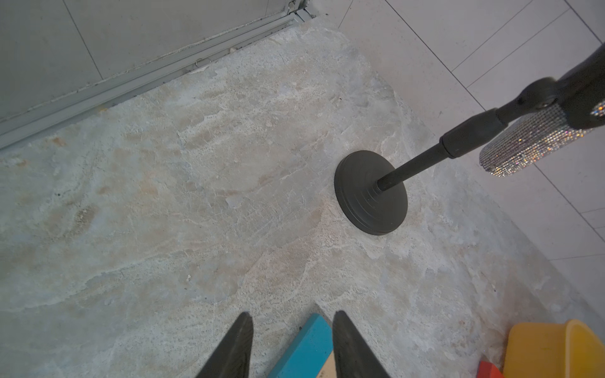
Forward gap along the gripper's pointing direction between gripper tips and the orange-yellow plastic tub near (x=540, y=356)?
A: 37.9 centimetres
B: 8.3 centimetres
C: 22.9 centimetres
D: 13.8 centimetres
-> B
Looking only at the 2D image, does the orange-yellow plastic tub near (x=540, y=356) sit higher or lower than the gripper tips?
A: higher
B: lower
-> B
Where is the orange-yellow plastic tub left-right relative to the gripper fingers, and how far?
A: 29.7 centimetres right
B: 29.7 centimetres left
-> A
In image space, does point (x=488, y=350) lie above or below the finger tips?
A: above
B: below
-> B
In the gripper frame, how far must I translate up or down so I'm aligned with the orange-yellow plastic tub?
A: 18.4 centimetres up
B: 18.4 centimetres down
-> B
